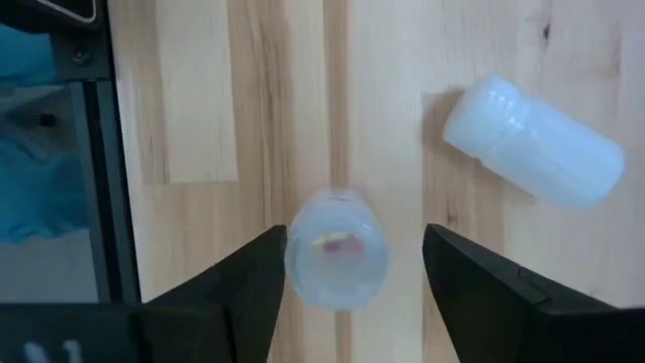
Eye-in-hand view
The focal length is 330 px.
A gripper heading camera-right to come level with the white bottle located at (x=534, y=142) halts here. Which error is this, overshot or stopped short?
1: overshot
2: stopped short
2
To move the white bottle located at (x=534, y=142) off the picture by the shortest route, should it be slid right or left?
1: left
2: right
2
